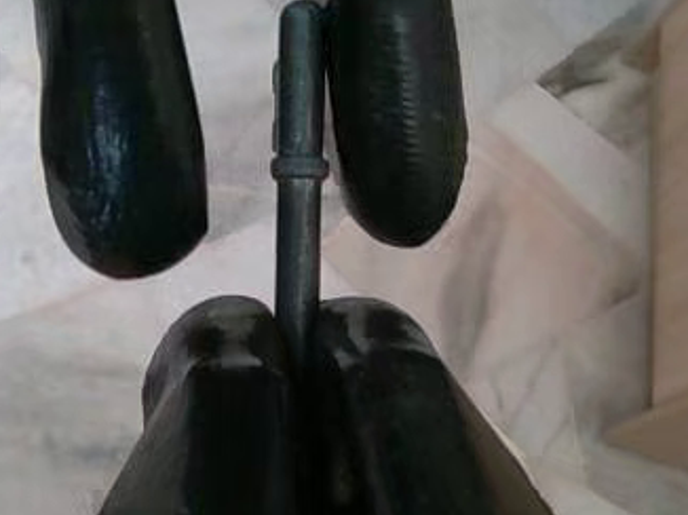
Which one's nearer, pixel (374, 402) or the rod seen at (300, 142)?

pixel (374, 402)

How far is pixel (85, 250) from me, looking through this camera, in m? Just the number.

0.090

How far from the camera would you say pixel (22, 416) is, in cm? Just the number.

76.3

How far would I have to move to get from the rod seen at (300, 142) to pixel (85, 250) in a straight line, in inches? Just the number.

1.1

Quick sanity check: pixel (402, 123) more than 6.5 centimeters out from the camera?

yes

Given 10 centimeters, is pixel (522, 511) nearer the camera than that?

yes

